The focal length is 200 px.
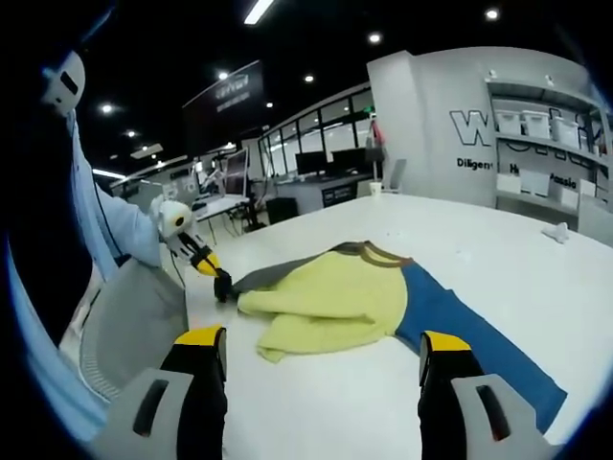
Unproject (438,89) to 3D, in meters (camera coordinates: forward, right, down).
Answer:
(1.738, 1.561, -1.982)

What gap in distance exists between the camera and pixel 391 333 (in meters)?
0.26

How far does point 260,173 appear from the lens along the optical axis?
19.988 feet

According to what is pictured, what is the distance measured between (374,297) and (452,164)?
2.60m

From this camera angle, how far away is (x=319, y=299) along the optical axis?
34.2cm

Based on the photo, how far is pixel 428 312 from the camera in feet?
0.90

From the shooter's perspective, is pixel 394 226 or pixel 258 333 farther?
pixel 394 226

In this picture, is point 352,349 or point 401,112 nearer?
point 352,349

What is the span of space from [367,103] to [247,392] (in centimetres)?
423.8

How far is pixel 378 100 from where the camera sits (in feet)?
7.49

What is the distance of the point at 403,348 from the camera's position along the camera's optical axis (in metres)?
0.23

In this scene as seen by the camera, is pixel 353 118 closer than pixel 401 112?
No

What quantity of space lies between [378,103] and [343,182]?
132.9 centimetres

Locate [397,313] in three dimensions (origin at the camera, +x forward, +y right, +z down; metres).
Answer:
(0.289, 0.124, 0.116)

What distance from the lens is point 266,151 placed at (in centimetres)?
590.9

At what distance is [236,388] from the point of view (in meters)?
0.20

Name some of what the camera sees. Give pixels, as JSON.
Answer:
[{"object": "grey mesh chair", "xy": [134, 326]}]

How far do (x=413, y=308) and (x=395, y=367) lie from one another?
0.383ft
